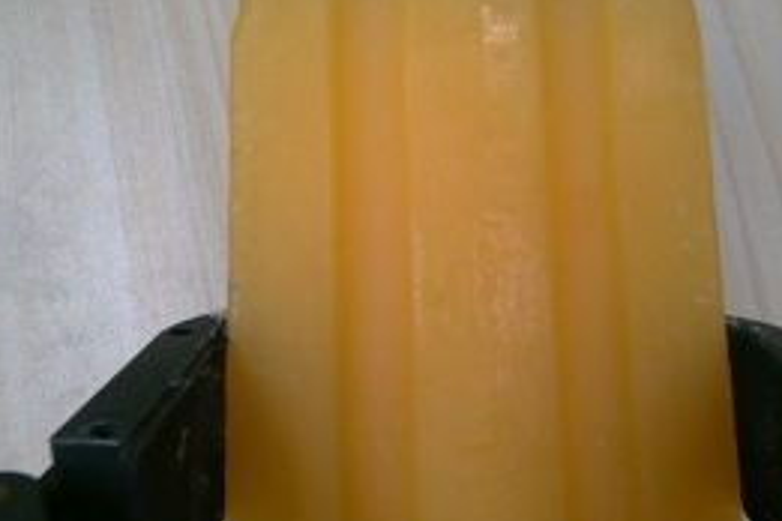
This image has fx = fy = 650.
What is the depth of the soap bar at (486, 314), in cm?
8.2
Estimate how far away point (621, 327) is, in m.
0.080
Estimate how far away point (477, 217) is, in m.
0.079
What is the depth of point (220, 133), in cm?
18.1
